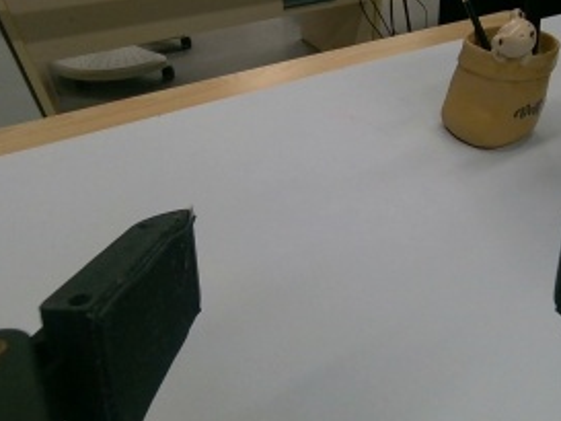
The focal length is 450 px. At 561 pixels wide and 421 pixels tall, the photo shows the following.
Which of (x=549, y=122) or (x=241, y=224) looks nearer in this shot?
(x=241, y=224)

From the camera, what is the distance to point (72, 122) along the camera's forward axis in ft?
1.547

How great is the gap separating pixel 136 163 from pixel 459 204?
251 mm

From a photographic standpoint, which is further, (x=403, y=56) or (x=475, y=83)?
(x=403, y=56)

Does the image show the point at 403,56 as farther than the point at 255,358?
Yes

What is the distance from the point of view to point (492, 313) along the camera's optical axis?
23.4 centimetres

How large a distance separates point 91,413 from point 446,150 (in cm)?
33.9

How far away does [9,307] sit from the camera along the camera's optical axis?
0.882ft

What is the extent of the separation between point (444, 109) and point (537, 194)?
107 millimetres

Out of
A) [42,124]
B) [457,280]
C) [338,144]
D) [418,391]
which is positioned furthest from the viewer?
[42,124]

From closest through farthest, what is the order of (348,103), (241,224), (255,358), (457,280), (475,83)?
1. (255,358)
2. (457,280)
3. (241,224)
4. (475,83)
5. (348,103)

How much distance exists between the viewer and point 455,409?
197 mm

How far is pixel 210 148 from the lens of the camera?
38.2 centimetres

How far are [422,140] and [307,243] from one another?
0.155 m

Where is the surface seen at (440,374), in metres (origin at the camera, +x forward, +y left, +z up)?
(0.211, -0.079, -0.080)

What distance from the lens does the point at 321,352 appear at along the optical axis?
227mm

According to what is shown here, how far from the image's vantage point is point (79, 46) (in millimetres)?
1353

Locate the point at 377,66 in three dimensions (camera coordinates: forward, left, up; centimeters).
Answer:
(48.8, -10.9, 16.1)

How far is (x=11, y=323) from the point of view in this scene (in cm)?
25.9

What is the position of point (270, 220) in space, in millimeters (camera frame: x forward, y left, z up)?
(307, 6, -7)

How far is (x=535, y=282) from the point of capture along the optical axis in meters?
0.247

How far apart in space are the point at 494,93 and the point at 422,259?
152 mm

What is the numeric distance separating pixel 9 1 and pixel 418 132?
1252 mm
